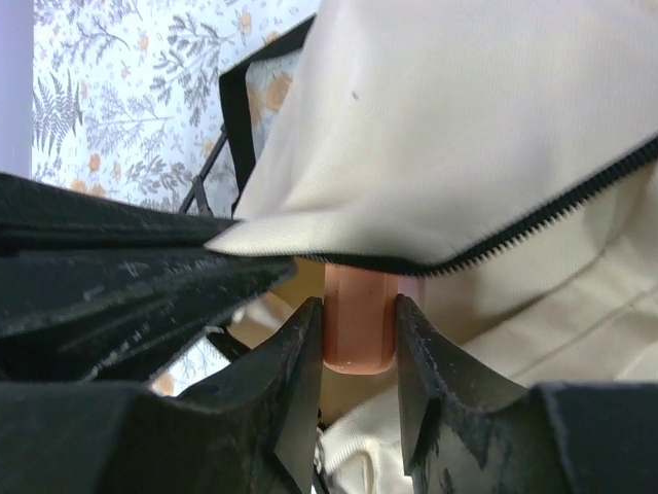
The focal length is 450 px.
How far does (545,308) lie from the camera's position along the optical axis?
0.540ft

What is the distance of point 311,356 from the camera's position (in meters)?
0.106

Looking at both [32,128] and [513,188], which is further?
[32,128]

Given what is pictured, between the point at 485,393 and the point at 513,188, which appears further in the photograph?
the point at 513,188

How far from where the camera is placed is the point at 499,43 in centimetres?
12.2

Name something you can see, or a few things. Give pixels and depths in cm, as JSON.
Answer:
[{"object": "pink-orange cylinder", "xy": [360, 319], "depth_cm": 13.2}, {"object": "bag", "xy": [497, 124], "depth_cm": 11.5}]

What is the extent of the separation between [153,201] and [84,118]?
6.10 inches

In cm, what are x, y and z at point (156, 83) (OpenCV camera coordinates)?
(-16.5, -15.7, 44.1)

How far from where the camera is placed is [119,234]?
4.63 inches

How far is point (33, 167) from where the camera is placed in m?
0.596

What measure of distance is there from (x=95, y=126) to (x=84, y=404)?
0.550 meters

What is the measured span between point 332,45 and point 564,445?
0.454 feet

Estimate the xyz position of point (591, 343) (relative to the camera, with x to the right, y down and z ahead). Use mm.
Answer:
(95, 35, 154)

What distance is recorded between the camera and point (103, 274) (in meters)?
0.109

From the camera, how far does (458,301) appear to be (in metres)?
0.179

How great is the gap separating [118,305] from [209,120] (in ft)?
1.027

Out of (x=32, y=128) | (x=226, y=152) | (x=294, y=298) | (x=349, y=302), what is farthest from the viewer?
(x=32, y=128)

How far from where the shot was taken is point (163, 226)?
125mm
